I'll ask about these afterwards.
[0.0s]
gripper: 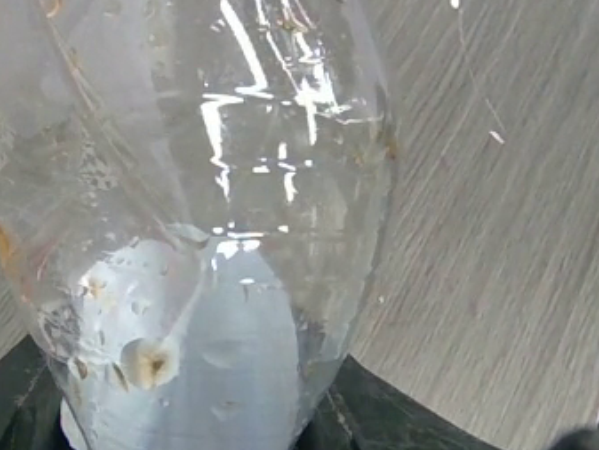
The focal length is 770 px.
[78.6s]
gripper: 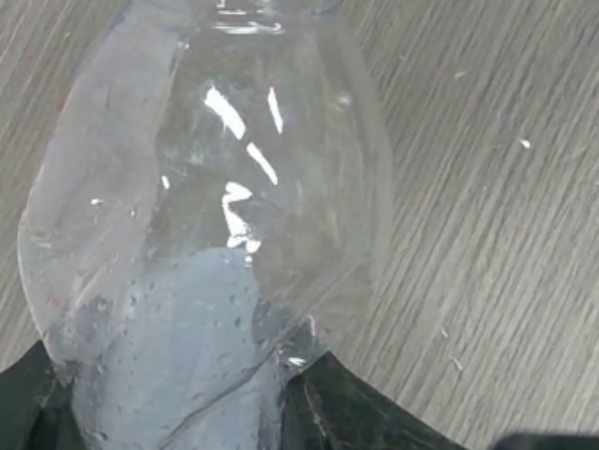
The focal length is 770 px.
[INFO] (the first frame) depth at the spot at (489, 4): 430mm.
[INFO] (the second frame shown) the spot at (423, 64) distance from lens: 283mm.
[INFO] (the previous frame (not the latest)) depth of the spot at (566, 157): 403mm.
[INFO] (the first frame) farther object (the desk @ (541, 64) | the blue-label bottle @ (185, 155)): The desk.
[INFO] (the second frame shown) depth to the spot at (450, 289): 266mm.
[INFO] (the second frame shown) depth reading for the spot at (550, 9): 281mm.
